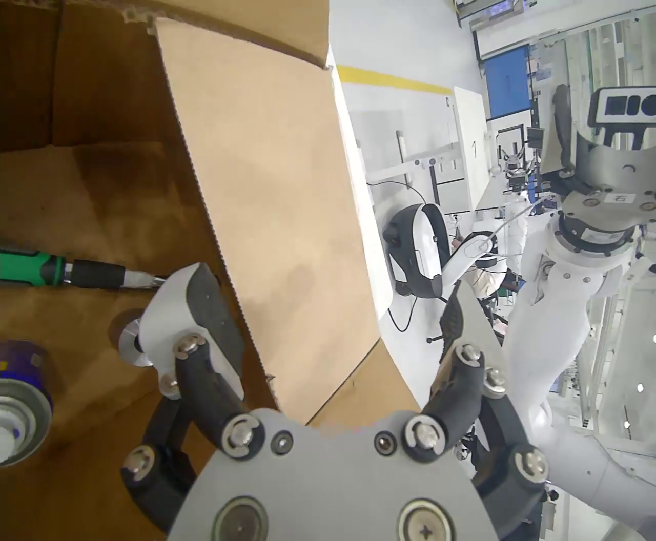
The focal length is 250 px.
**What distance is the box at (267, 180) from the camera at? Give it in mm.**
About 133 mm.

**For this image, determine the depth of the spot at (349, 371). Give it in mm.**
It's about 193 mm away.

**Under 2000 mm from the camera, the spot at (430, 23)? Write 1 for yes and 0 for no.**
0

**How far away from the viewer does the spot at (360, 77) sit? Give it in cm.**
The spot at (360, 77) sits about 166.5 cm away.

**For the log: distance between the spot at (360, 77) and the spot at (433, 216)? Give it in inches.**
About 44.9 in apart.

